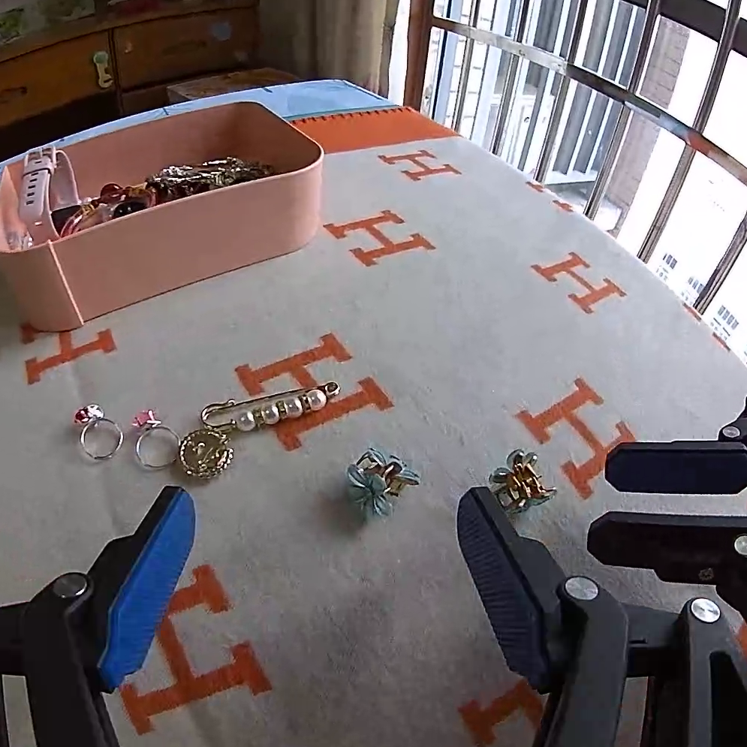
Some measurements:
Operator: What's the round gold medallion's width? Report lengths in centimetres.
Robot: 2.0cm
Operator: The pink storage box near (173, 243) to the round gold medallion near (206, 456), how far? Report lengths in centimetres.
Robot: 10.1cm
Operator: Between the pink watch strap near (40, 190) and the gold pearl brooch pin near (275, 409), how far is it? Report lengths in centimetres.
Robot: 17.3cm
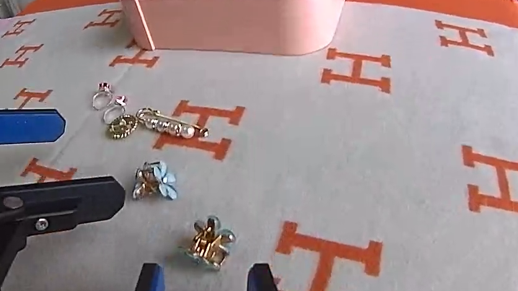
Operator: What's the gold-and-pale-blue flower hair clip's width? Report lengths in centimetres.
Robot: 1.6cm
